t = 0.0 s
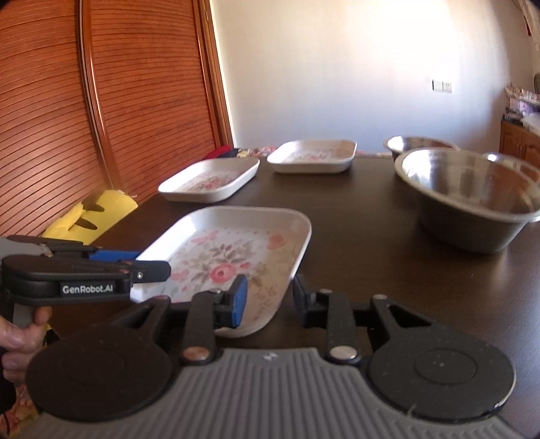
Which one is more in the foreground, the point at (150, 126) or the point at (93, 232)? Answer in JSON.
{"answer": "point at (93, 232)"}
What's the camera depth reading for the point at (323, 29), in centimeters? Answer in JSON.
{"answer_cm": 155.1}
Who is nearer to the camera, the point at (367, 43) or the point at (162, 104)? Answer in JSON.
{"answer": "point at (162, 104)"}
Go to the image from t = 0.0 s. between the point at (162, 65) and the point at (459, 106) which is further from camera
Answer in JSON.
{"answer": "point at (459, 106)"}
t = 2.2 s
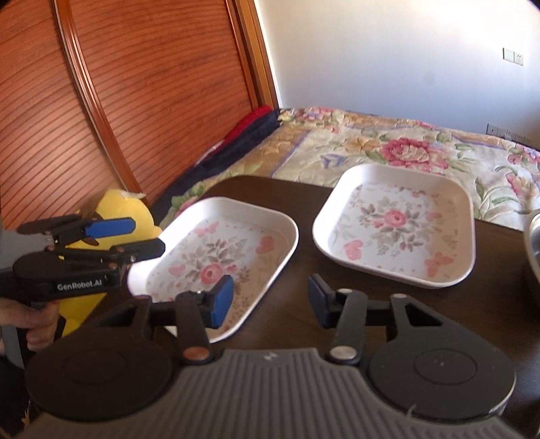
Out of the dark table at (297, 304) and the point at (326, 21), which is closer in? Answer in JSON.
{"answer": "dark table at (297, 304)"}
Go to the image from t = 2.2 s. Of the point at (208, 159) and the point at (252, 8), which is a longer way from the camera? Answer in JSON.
{"answer": "point at (252, 8)"}
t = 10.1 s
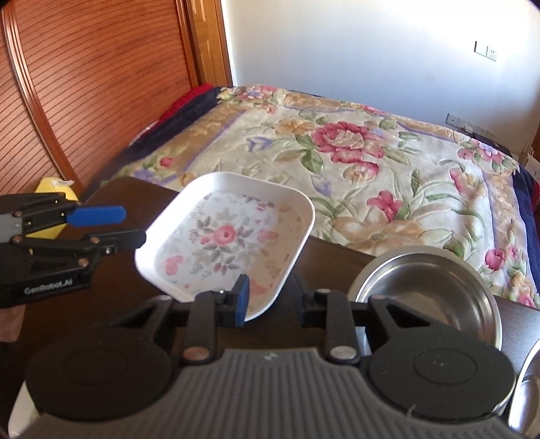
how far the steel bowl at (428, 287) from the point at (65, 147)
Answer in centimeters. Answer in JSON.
{"answer_cm": 92.0}
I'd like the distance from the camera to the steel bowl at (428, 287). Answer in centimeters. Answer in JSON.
{"answer_cm": 16.1}
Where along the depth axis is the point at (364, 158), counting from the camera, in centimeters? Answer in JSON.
{"answer_cm": 72.9}
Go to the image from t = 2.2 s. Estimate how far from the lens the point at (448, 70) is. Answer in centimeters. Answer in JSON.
{"answer_cm": 111.7}
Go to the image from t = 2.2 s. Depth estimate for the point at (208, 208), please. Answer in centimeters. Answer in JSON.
{"answer_cm": 26.5}
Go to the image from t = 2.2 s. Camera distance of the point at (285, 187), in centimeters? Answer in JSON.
{"answer_cm": 29.5}
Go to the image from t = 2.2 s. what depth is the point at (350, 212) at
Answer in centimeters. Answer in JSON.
{"answer_cm": 24.0}
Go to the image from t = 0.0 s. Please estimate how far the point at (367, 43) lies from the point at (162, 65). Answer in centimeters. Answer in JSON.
{"answer_cm": 157.4}
